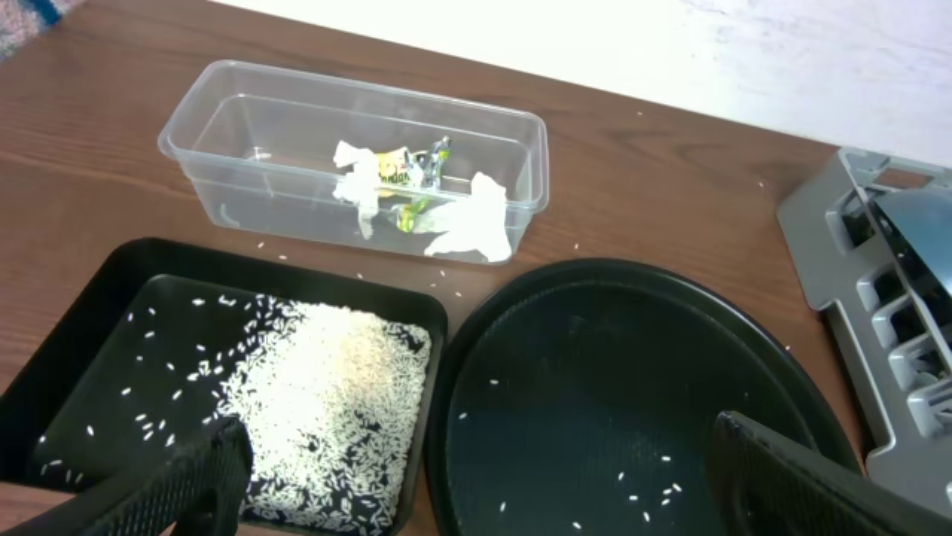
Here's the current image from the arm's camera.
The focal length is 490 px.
How far do I need to slide sideways to line up with the shallow black rectangular tray at [156, 270] (inches)?
Answer: 10.8 in to the left to line up with the shallow black rectangular tray at [156, 270].
distance from fingertips to the white tissue at [470, 218] (inches)?
Answer: Estimated at 13.5 in.
How far away along the pointing direction is the shallow black rectangular tray at [156, 270] from the gripper fingertips (inches)?
Answer: About 11.6 in, forward only.
